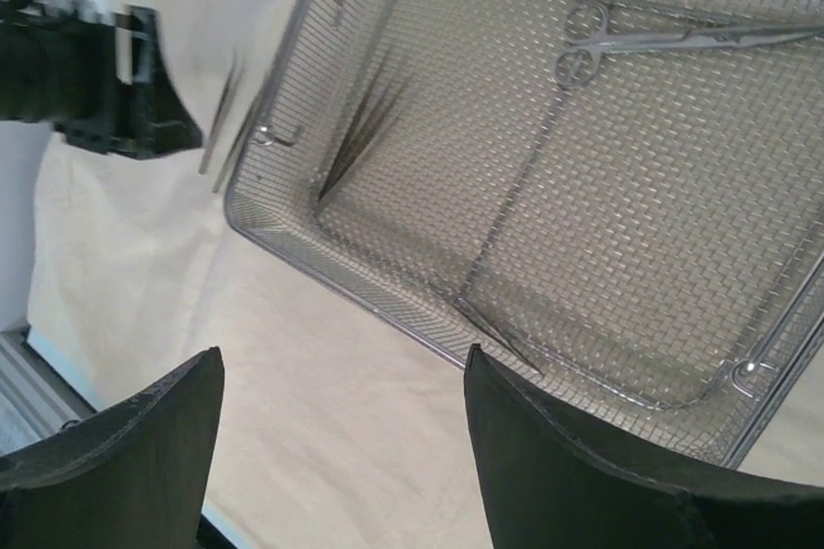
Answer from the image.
The distance from the fingertips to the scissors seen at (577,62) is 0.287 m.
Moving straight along its axis, the tool tip reaches the level of the beige cloth seen at (345,493) after 0.064 m.
